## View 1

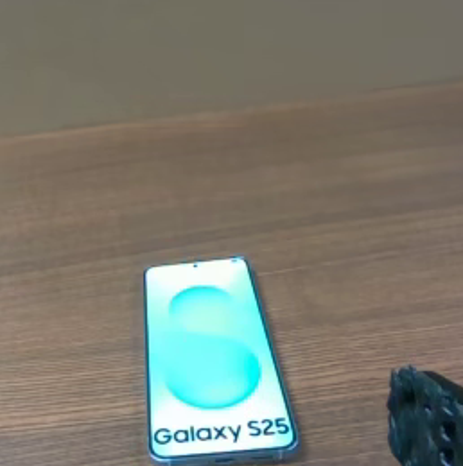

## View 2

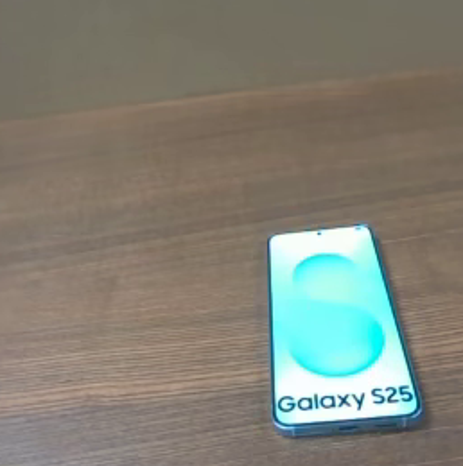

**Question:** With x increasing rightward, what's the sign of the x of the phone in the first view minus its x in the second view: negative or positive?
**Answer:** negative

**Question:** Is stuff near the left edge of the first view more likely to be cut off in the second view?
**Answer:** no

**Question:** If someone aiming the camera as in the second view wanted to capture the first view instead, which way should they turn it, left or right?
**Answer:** right

